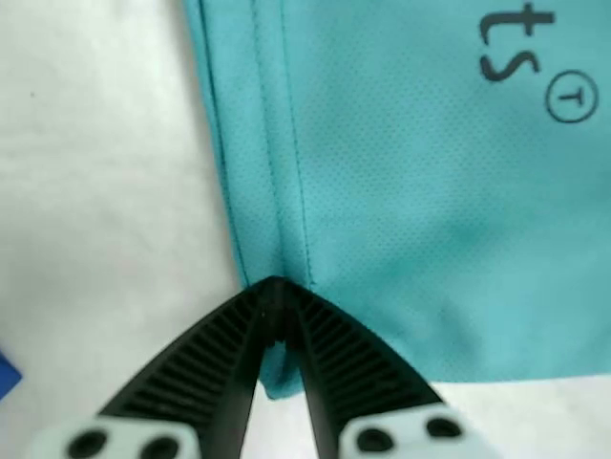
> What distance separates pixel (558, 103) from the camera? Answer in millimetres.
About 117 millimetres.
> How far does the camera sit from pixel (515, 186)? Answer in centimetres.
That's 12 centimetres.
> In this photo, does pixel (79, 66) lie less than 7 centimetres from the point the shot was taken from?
no
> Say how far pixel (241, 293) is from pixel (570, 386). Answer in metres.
Estimated: 0.10 metres.
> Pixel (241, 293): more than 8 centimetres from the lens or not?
yes
